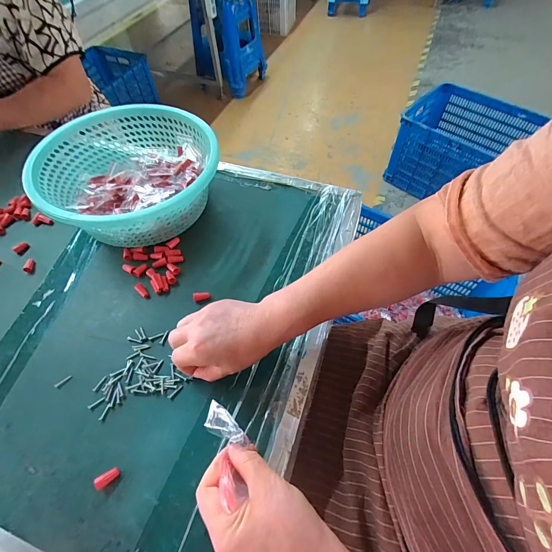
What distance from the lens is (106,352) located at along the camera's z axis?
0.413m

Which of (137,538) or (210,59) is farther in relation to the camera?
(210,59)

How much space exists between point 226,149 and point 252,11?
93.2 cm

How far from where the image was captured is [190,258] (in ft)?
1.614

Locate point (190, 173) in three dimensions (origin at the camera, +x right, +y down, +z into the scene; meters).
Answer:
(-0.136, -0.164, 0.496)

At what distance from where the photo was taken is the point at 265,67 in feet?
6.997

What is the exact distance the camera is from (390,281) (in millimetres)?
328

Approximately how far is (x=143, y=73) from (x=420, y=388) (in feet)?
7.351

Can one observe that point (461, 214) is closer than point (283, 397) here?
Yes

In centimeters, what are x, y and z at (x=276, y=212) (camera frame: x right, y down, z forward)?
(0.0, -11.0, 53.0)

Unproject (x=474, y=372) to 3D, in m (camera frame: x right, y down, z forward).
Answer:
(0.177, 0.086, 0.276)

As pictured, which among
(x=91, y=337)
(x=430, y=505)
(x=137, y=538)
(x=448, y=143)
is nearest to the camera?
(x=430, y=505)

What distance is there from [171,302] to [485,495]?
0.398 metres

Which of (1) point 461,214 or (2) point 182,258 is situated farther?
(2) point 182,258

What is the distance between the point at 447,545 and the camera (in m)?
0.252

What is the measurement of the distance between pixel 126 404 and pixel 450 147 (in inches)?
62.65

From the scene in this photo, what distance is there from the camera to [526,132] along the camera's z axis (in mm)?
1447

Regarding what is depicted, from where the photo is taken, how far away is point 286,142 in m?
1.868

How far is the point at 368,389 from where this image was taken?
39.9cm

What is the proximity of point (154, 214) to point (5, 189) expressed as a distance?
1.237 feet

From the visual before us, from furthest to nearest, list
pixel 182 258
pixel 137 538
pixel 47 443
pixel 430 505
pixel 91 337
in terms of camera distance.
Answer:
pixel 182 258, pixel 91 337, pixel 47 443, pixel 137 538, pixel 430 505

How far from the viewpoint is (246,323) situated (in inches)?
13.27

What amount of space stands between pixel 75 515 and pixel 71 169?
492 mm
